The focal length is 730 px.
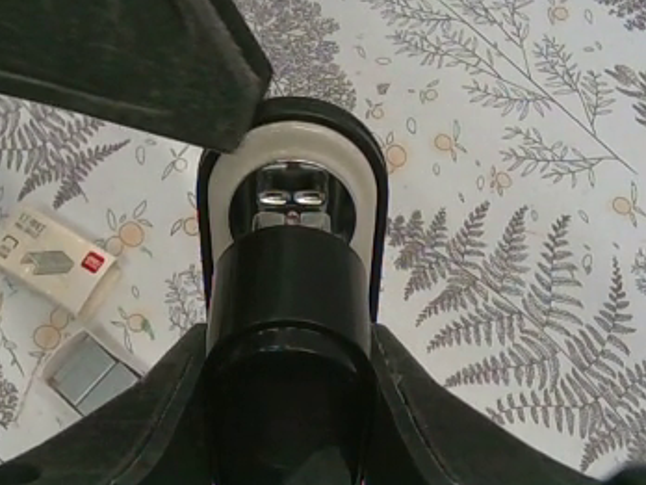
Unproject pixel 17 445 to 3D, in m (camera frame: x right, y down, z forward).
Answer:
(-0.135, 0.089, 0.315)

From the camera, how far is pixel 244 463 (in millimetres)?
78

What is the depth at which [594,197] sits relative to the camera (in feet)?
1.140

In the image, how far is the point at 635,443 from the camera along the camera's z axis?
0.313 metres

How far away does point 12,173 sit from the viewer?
355 mm

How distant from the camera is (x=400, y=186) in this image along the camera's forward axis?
1.150 feet

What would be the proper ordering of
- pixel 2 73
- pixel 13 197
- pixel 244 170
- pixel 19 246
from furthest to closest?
1. pixel 13 197
2. pixel 19 246
3. pixel 244 170
4. pixel 2 73

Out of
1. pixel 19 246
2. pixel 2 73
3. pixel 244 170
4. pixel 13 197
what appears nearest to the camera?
pixel 2 73

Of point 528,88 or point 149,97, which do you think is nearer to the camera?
point 149,97

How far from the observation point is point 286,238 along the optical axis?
0.131 metres

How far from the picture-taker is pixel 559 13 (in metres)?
0.379

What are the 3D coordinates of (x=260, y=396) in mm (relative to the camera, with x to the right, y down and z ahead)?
(-9, 21, 101)

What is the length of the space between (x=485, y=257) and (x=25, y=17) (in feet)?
0.860

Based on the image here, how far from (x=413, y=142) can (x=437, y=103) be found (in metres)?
0.025

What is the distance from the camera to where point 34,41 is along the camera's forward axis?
111mm

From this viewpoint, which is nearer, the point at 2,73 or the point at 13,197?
the point at 2,73

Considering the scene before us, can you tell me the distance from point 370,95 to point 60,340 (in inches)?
7.46

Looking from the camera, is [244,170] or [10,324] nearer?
[244,170]

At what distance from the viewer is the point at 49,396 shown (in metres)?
0.321

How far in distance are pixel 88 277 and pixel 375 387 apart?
236 mm

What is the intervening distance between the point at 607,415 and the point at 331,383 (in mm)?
244

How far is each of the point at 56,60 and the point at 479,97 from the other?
0.283m

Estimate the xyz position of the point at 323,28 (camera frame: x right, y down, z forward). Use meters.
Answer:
(0.000, -0.110, 0.378)
